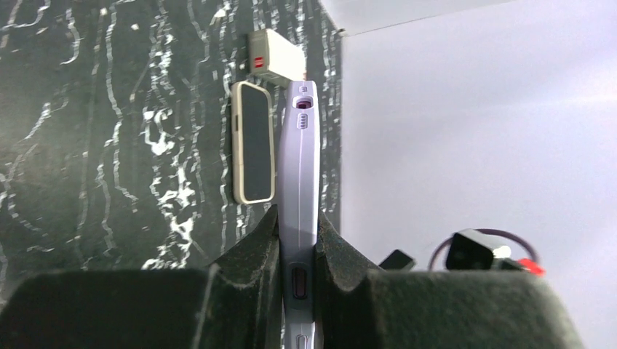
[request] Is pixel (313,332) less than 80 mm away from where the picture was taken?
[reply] No.
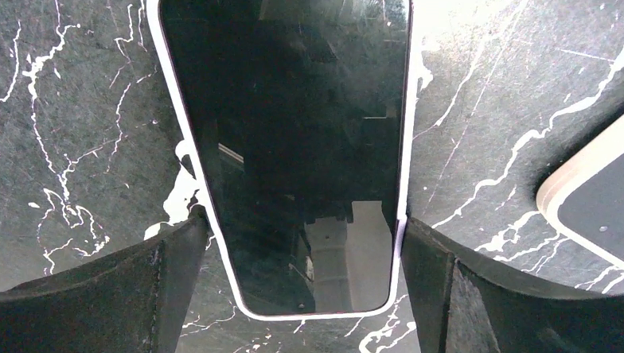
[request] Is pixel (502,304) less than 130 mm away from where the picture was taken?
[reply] Yes.
